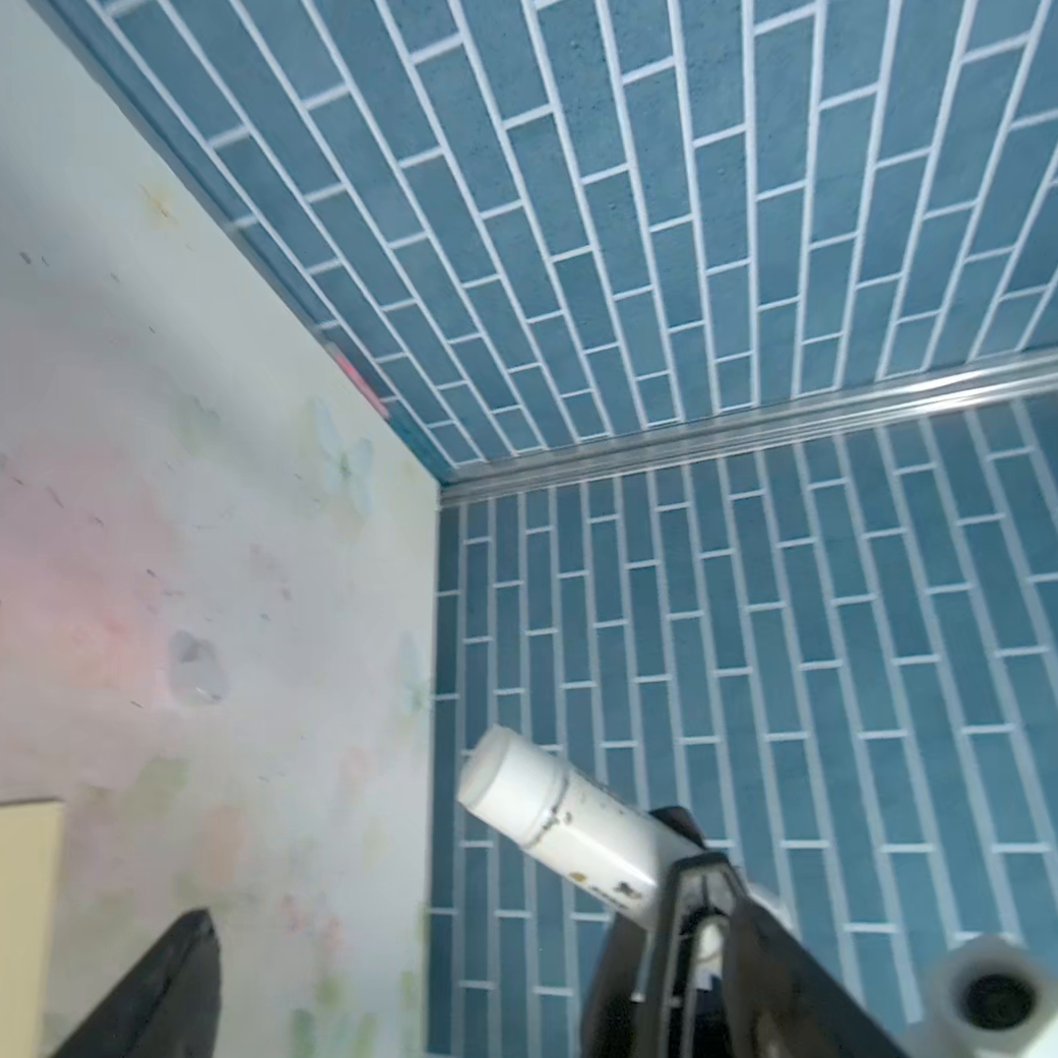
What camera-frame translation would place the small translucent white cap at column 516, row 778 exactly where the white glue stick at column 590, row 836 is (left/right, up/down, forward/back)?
19 mm to the right; 14 mm down; 0 mm back
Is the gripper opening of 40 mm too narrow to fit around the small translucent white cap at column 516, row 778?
no
